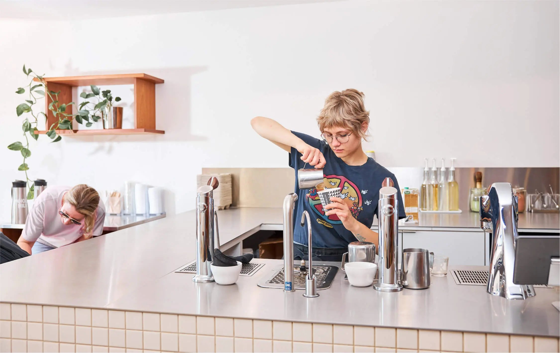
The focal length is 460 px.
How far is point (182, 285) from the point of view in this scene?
1253 mm

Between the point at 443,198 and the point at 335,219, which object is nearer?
the point at 335,219

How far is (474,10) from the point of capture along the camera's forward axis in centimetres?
300

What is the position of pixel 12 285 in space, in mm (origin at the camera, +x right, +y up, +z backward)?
(-726, -296, -1244)

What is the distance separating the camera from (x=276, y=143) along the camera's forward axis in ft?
5.90

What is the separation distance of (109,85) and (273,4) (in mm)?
1368

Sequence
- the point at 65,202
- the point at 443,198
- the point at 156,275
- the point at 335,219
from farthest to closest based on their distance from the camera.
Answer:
the point at 443,198 > the point at 65,202 > the point at 335,219 > the point at 156,275

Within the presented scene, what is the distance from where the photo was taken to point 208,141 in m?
3.38

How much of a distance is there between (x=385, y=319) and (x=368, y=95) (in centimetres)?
237

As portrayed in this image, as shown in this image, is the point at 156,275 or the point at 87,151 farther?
the point at 87,151

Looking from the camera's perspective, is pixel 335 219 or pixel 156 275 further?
pixel 335 219

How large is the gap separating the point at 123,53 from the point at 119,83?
0.24 metres

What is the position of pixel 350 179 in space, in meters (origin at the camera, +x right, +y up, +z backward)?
(0.26, -0.01, -1.72)

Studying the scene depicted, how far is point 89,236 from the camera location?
254cm

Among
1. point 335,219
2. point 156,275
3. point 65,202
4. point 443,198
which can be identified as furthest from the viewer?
point 443,198

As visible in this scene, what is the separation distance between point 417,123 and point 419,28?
635 millimetres

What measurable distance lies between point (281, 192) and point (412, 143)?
0.96m

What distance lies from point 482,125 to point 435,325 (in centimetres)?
240

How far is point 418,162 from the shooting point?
3.11 meters

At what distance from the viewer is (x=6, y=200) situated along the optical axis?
12.0 ft

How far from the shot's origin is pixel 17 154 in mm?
3625

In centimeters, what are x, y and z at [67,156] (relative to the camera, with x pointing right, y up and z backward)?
(-166, 16, -357)

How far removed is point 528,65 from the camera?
2.96 metres
